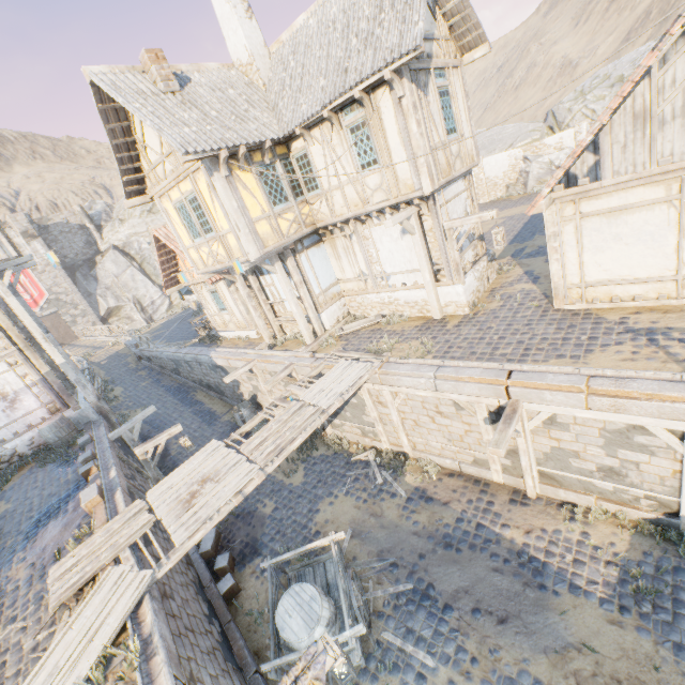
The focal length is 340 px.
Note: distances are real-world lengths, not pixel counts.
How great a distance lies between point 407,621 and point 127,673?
512 cm

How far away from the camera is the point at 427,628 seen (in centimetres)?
698

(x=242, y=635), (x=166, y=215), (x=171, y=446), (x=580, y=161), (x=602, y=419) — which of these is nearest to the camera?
(x=602, y=419)

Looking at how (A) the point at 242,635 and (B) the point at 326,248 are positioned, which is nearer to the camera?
(A) the point at 242,635

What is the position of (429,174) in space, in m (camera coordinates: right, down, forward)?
(2.40, -4.60, 9.41)

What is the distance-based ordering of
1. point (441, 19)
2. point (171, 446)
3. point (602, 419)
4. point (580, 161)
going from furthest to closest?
1. point (171, 446)
2. point (441, 19)
3. point (580, 161)
4. point (602, 419)

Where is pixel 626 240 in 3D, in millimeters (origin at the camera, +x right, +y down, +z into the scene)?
(6514, -2343, 7852)

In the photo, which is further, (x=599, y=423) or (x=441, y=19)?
(x=441, y=19)

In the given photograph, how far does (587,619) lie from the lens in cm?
626

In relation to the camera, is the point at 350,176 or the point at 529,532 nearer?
the point at 529,532

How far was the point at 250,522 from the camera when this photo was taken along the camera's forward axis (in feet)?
36.5

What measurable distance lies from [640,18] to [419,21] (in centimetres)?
7754

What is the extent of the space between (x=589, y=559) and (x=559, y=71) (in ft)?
297

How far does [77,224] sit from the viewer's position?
146 feet

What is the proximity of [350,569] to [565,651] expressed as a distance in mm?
4040

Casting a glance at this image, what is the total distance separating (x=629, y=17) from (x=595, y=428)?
89.6 m

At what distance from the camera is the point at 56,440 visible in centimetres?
1321

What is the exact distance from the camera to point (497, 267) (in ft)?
43.0

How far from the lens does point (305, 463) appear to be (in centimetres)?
1266

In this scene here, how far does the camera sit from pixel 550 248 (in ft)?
29.0

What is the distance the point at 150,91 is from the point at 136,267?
42.5 meters

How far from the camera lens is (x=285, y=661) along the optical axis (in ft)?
19.7

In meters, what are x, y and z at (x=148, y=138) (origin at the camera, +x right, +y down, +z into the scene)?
(-5.98, -6.28, 10.55)
